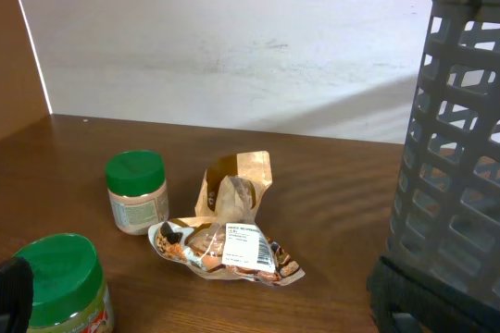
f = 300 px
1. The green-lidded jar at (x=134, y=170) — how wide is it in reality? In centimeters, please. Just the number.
6.2
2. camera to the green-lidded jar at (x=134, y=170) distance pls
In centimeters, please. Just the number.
33.4
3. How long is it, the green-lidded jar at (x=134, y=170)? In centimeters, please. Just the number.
10.0
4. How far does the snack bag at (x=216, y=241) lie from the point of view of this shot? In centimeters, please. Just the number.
27.7
